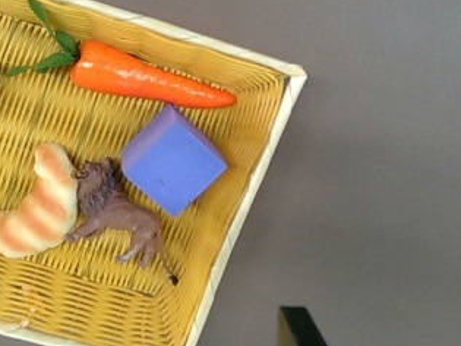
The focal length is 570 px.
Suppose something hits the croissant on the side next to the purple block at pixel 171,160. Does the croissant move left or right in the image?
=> left
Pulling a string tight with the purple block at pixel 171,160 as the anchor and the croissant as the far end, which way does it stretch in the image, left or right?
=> left
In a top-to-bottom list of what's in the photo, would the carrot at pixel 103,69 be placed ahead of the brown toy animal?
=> yes
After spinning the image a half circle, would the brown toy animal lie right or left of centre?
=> right
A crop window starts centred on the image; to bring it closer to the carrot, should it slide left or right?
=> left
